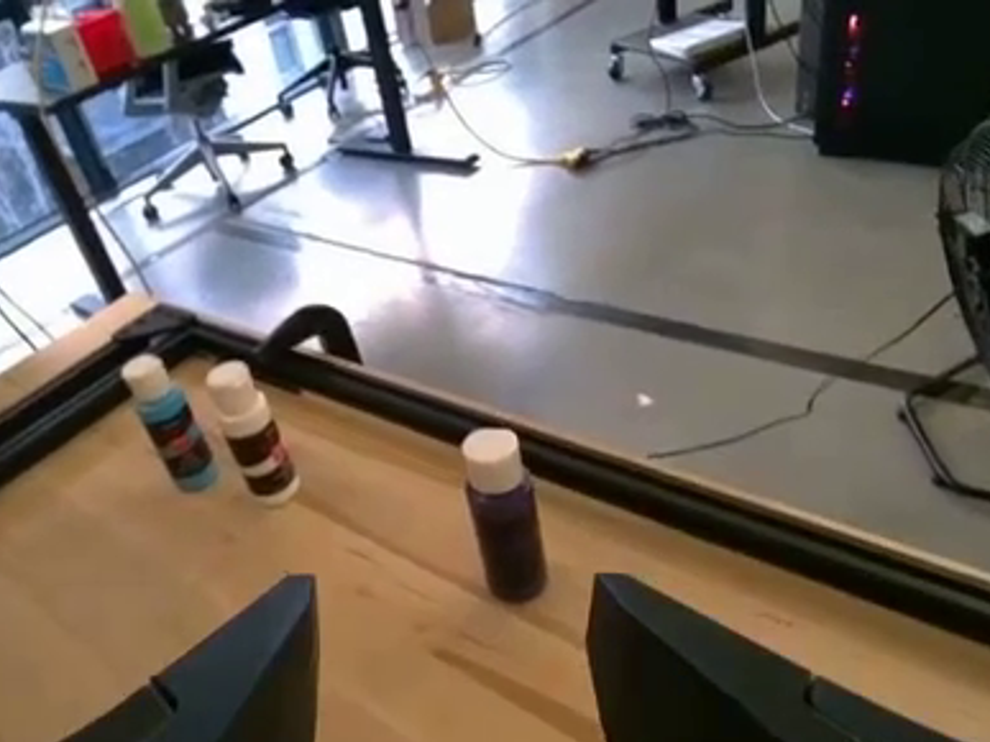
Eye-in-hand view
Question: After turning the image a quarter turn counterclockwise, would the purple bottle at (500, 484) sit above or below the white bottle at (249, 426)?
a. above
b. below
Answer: a

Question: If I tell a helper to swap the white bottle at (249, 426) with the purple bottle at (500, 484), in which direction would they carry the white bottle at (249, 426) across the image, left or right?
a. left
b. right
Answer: b

